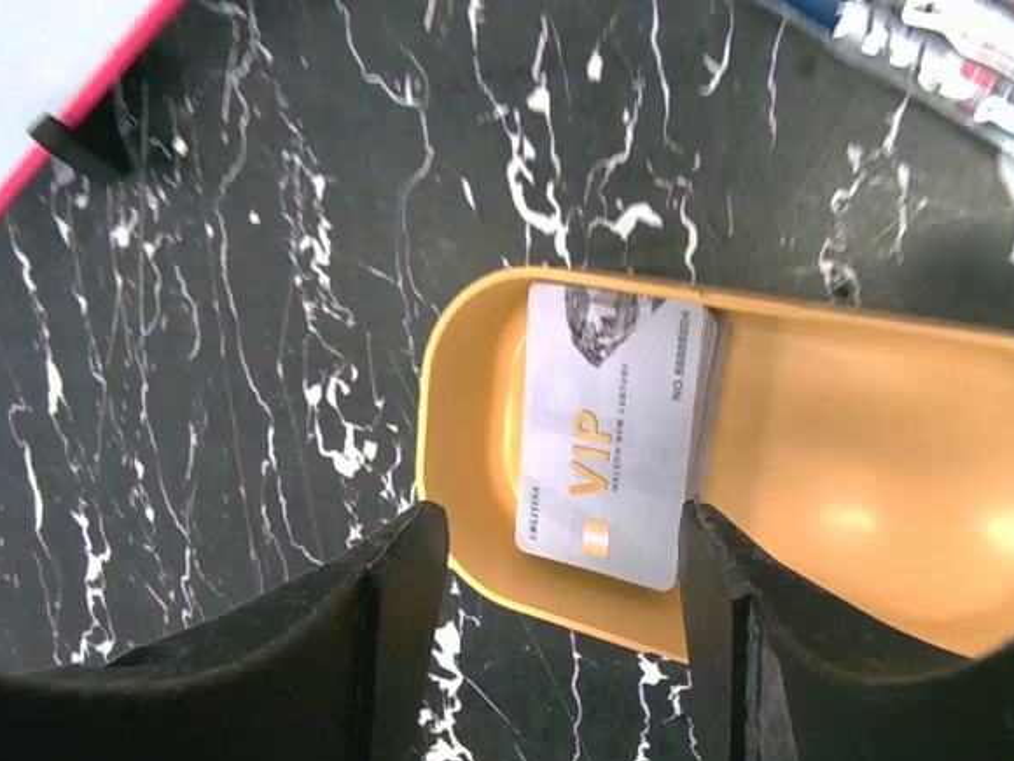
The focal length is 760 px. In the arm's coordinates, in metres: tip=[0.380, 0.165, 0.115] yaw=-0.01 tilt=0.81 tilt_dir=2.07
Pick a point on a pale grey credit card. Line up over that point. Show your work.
Pale grey credit card: pixel (614, 345)
Spot straight below the gripper: (686, 445)
Gap right in the picture: about -0.021 m
Gap up in the picture: about 0.028 m
Picture right, in the arm's axes = (cos(yaw), sin(yaw)) = (cos(-0.01), sin(-0.01)) = (1.000, -0.010)
Picture up, in the arm's axes = (-sin(yaw), cos(yaw)) = (0.010, 1.000)
Move = gap right * picture right + gap up * picture up = -0.021 * (1.000, -0.010) + 0.028 * (0.010, 1.000) = (-0.021, 0.028) m
New position = tip + move = (0.380, 0.165) + (-0.021, 0.028) = (0.359, 0.193) m
Length of the move = sqrt((-0.021)^2 + 0.028^2) = 0.035 m
Lined up to begin with (within 0.02 m)? 0.035 >= 0.02, so no
